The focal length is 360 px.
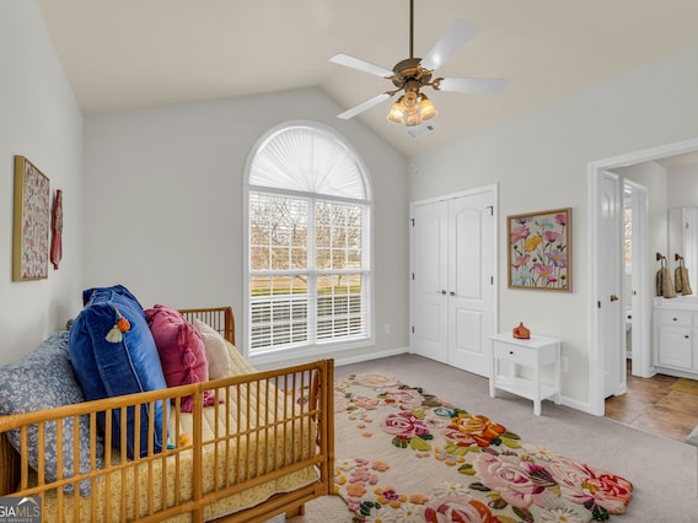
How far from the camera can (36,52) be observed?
1.74m

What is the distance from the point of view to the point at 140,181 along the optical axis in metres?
3.22

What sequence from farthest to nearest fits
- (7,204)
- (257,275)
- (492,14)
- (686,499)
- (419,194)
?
(419,194), (257,275), (492,14), (686,499), (7,204)

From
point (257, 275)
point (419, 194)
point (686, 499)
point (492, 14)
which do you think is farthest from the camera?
point (419, 194)

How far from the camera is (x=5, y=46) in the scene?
4.53 ft

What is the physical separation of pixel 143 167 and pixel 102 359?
98.5 inches

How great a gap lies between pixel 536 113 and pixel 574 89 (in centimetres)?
36

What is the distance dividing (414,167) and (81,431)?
14.3 feet

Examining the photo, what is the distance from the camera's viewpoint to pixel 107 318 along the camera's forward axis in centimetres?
123

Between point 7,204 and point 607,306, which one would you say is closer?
point 7,204

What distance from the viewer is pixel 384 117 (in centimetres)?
422

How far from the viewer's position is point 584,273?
297 cm

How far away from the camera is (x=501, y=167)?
363cm

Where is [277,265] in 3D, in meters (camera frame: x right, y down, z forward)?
(-0.78, 0.05, 3.96)

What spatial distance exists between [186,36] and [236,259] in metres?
1.96

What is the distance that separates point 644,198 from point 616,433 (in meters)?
2.44

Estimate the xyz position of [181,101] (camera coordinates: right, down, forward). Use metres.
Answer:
(-1.49, -1.43, 3.27)

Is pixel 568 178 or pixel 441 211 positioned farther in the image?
pixel 441 211

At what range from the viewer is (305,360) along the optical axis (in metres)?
4.09

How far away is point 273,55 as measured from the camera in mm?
2970

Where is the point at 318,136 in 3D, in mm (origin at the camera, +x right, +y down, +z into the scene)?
(-347, -1455, 4244)

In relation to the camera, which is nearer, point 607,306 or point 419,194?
point 607,306

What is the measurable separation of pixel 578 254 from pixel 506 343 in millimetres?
955
